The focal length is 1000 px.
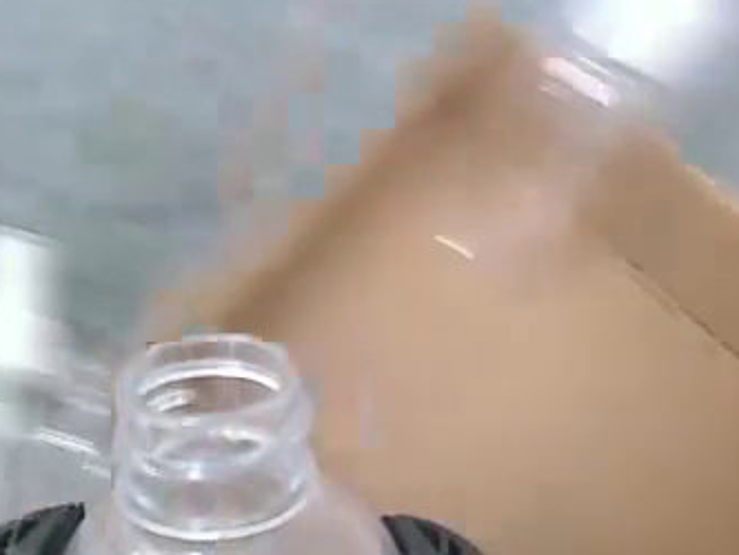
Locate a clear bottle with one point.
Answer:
[209, 491]

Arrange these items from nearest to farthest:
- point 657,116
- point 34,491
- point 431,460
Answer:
point 34,491 → point 431,460 → point 657,116

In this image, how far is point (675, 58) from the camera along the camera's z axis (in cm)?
39.2

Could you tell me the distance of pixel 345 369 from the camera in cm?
30.7

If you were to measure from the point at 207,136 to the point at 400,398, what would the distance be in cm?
10.7

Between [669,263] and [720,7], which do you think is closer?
[669,263]

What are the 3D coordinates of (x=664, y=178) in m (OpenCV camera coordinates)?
(0.085, -0.028, 0.304)

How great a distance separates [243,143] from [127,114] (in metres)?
0.039

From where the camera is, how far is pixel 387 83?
356mm

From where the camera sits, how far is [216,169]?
1.071ft

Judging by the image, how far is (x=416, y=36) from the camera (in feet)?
1.206

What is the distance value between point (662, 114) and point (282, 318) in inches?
6.49

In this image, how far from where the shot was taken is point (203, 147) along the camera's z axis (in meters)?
0.328

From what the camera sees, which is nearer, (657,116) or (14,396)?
(14,396)

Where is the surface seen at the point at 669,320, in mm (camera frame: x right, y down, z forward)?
(96, 15, 335)

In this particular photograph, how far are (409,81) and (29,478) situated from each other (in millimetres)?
186

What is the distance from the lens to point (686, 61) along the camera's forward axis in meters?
0.393

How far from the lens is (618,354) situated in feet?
1.084
